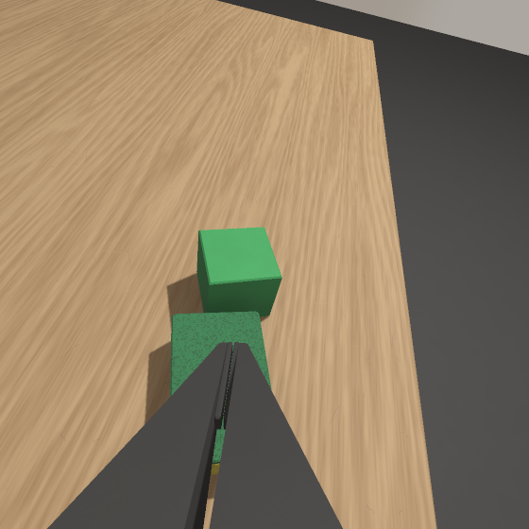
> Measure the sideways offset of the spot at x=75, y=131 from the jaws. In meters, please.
0.228 m left
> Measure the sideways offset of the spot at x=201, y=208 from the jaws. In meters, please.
0.060 m left
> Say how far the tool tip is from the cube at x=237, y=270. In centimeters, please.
14.8 cm
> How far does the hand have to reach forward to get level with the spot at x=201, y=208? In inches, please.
11.2 in
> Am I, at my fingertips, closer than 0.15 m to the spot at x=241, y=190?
nope
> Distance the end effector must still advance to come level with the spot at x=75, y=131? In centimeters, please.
36.8 cm
